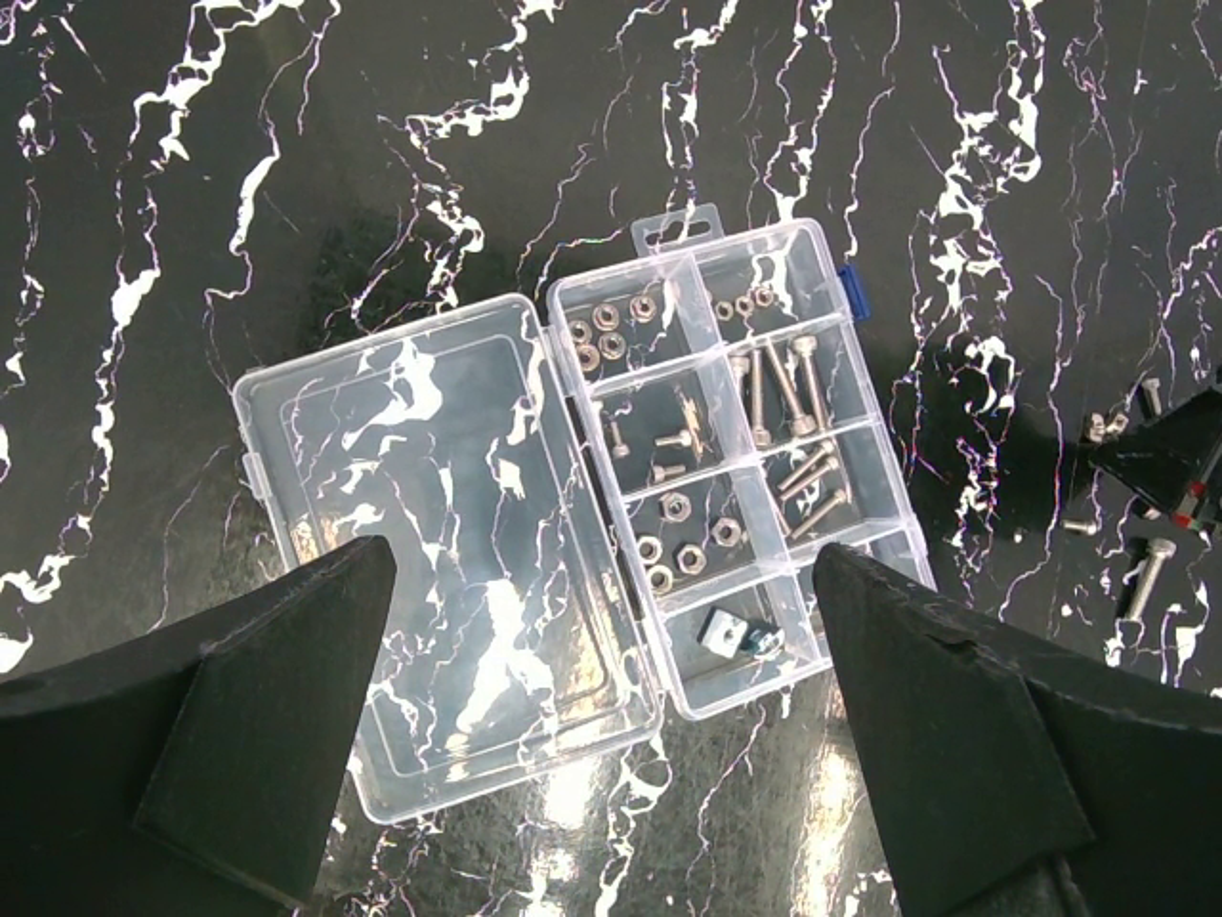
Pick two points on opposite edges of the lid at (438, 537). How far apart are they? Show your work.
Physical size ≈ 21.2 cm
Opposite edges: (373, 337), (518, 780)
Size in the image = √((518 - 373)² + (780 - 337)²) = 466 px
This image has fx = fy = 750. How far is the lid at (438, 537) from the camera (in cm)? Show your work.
Depth = focal length × physical size / size in the image = 750 × 21.2 / 466 = 34.1 cm
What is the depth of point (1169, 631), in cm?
41.3
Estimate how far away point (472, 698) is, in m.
0.337
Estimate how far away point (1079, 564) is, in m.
0.404
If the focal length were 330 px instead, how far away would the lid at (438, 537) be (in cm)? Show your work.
Depth = focal length × physical size / size in the image = 330 × 21.2 / 466 = 15.0 cm
